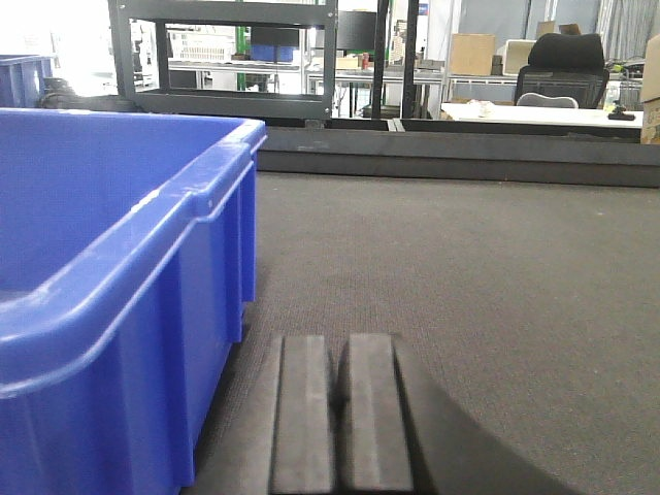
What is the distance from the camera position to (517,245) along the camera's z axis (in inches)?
25.91

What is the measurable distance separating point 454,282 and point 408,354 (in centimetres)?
46.3

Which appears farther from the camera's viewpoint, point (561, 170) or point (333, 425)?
point (561, 170)

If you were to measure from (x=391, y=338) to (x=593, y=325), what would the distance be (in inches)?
17.11

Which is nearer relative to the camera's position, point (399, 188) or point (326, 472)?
point (326, 472)

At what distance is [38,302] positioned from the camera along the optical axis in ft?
0.430

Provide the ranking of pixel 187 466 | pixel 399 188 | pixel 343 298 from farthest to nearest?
1. pixel 399 188
2. pixel 343 298
3. pixel 187 466

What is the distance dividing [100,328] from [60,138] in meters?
0.357

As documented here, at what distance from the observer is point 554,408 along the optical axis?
359 millimetres

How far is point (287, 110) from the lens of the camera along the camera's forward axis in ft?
5.517

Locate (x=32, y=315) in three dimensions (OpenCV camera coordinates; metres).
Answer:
(-0.073, 0.021, 0.126)

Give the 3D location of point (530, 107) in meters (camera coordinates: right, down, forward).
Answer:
(1.095, -0.675, 2.796)

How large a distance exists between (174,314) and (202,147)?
24.0 cm

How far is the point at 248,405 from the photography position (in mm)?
88

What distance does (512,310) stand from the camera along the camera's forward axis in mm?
491

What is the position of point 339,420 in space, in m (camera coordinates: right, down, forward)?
(0.002, 0.031, 0.083)

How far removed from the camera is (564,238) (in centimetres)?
68.8

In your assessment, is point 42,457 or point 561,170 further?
point 561,170

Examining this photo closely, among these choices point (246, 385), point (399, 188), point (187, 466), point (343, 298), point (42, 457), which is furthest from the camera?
point (399, 188)

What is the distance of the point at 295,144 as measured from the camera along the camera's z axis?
982mm

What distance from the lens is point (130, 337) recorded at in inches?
7.06

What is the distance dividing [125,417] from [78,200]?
32.4 cm

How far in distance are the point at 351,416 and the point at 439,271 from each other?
50.6 centimetres
